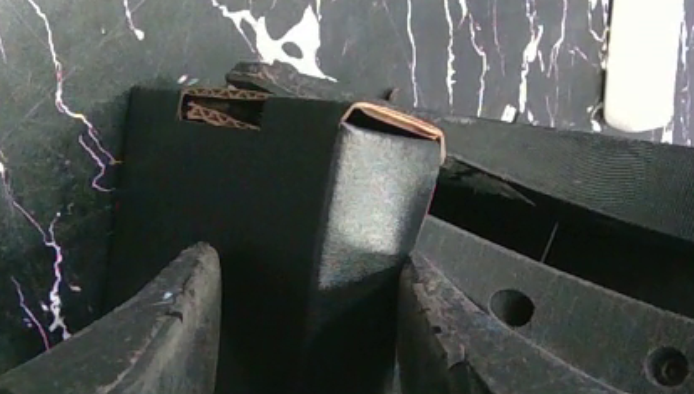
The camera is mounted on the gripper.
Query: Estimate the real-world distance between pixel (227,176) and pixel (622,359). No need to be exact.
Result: Close to 9 centimeters.
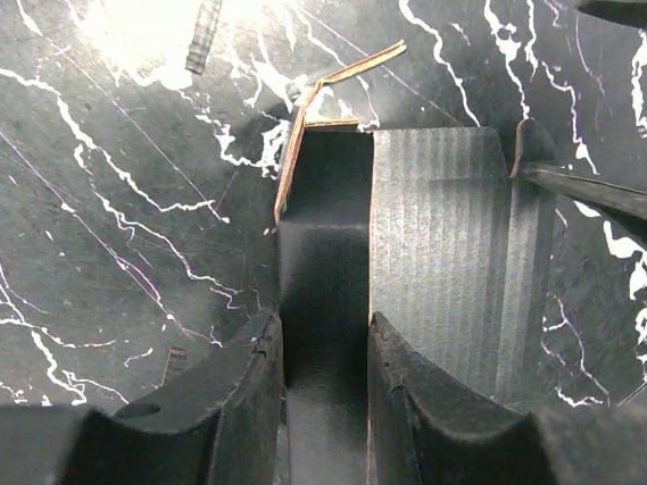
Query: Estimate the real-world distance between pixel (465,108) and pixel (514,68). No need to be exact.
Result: Close to 3 centimeters.
